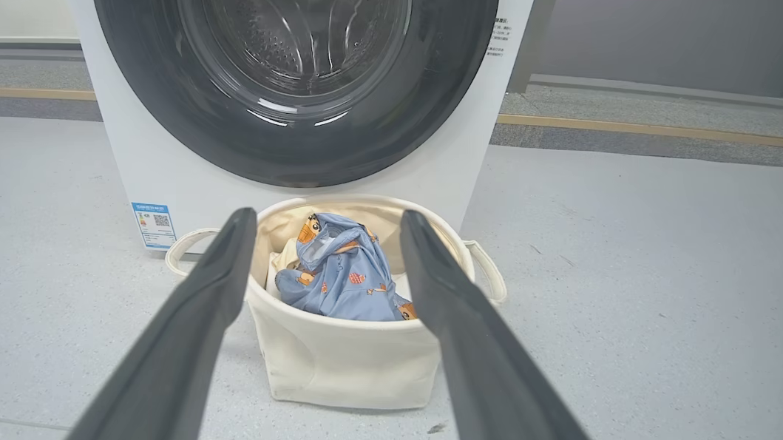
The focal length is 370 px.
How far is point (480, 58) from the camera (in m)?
0.452
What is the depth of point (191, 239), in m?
0.545
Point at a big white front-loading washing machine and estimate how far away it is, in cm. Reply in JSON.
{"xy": [300, 45], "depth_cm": 51.9}
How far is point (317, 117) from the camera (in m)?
0.544
